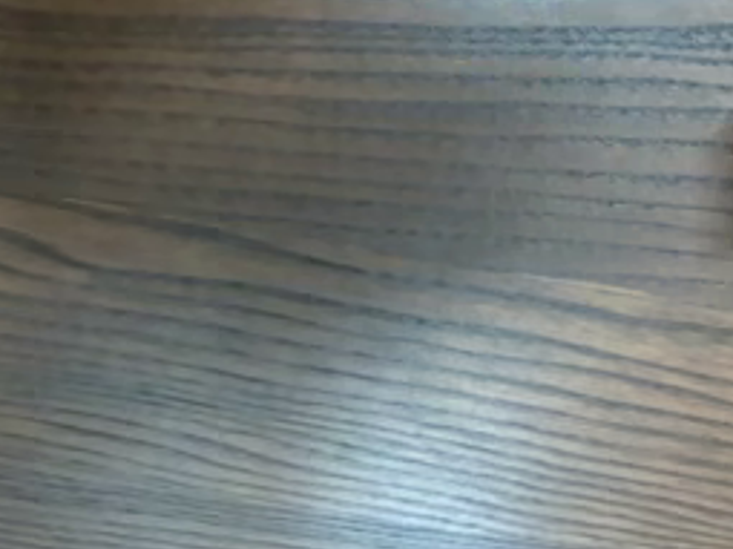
How far would I have to move to get from the surface at (653,50) to the surface at (139,122) in a straight line? Report lengths in meters. Just the number. 0.108
What's the range from the camera to the surface at (668,225)? Report lengths in meters. Just the number. 0.205
Range to the surface at (156,30)? Report lengths in meters. Just the number. 0.191
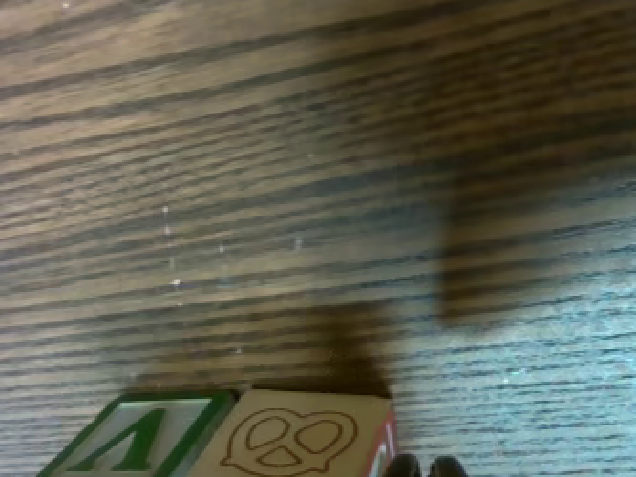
How far would I have to move to get from the surface at (277,16) to the surface at (468,8) in a straight line? Report lengths in meters. Just the number. 0.029
What's the range from the camera to the surface at (232,147)? Report lengths in meters. Just the number. 0.110
Range to the surface at (83,124)? Report lengths in meters. Just the number. 0.118
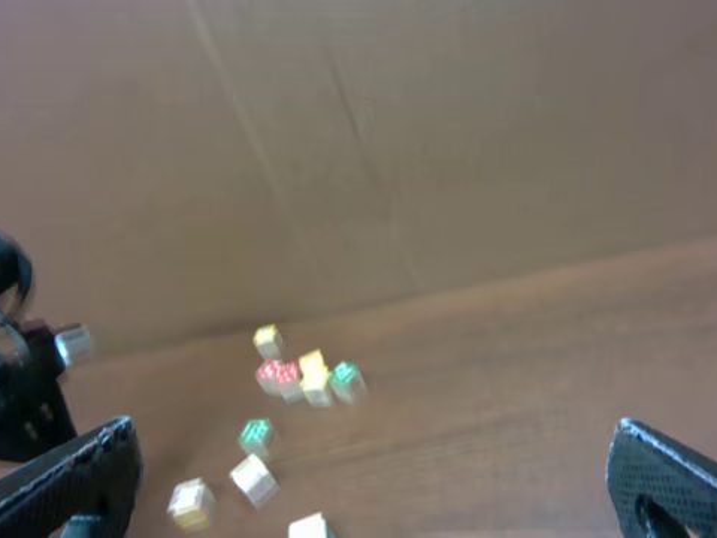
How far would I have to move to get from the surface at (513,114) to the surface at (474,76) in a straight line? Report lengths in meters. Just the number. 0.063
What's the range from the camera to the surface at (474,76)? Report lengths in meters. Just the number. 0.549
Range to the surface at (602,510)? Report lengths in meters. Just the number. 0.364
